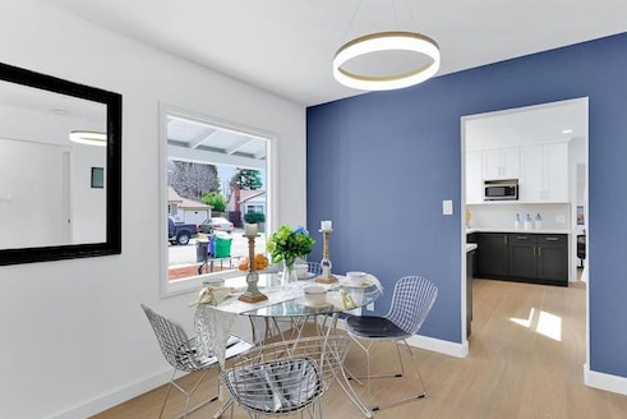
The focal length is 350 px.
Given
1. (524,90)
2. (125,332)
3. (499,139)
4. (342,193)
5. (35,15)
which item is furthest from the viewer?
(499,139)

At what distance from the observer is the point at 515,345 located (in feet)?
11.1

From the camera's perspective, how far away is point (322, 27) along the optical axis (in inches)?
97.5

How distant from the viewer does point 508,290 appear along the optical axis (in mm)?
5518

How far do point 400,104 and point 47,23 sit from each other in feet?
9.65

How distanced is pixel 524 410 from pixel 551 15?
264 cm

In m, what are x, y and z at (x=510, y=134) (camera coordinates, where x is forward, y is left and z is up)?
(5.60, -3.13, 1.19)

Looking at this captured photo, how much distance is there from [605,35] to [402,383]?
3.02 m

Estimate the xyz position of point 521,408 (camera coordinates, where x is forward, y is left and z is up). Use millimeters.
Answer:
(2346, -1408, -1348)

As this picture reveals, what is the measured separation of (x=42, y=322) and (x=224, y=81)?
239cm

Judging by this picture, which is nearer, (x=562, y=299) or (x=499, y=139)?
(x=562, y=299)

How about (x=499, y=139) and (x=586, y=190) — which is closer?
(x=586, y=190)

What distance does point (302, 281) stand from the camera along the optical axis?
8.73ft

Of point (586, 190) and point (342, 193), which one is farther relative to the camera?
point (342, 193)

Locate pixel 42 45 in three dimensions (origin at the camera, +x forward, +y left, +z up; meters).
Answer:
(2.12, 1.66, 1.01)

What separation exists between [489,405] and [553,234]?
441 centimetres

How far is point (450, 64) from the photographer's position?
3.12 meters

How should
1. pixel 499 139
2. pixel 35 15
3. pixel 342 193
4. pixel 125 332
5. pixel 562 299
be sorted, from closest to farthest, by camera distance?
pixel 35 15, pixel 125 332, pixel 342 193, pixel 562 299, pixel 499 139

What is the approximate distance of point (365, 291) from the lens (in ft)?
7.64

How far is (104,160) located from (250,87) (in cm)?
169

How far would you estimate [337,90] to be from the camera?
374 centimetres

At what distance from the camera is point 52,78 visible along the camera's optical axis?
2158 millimetres

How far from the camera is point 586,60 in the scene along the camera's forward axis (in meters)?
2.72
